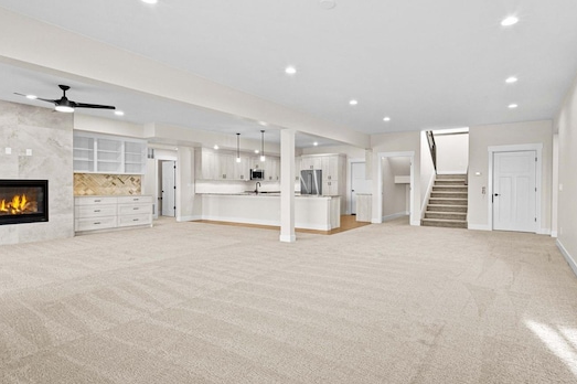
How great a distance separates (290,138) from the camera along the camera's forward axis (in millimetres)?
6783

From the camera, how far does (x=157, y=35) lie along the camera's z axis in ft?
11.6

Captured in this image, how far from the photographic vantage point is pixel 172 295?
135 inches

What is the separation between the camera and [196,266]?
4.62 metres

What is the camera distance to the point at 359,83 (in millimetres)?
4978

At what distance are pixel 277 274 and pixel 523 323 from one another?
264cm

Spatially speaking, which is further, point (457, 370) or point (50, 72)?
point (50, 72)

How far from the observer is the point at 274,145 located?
12248mm

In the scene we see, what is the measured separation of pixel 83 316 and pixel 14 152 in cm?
553

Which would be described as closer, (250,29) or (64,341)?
(64,341)

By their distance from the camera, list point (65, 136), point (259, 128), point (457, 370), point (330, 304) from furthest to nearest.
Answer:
1. point (259, 128)
2. point (65, 136)
3. point (330, 304)
4. point (457, 370)

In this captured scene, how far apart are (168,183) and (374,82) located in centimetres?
930

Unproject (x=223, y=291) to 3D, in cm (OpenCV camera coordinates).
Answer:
(-69, 107, 351)

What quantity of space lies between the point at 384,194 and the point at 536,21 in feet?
24.2

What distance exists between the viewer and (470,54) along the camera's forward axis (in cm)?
375

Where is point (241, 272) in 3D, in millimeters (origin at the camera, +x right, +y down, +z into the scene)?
(-613, 1058, 4295)

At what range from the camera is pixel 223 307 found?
307cm

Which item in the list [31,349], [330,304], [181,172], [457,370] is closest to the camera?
[457,370]

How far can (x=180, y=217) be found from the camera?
10.6 meters

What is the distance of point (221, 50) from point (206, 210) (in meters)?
7.94

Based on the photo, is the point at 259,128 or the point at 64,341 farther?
the point at 259,128

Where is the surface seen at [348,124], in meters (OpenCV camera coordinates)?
(1.58, -1.78, 8.24)

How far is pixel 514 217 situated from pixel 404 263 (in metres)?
5.02
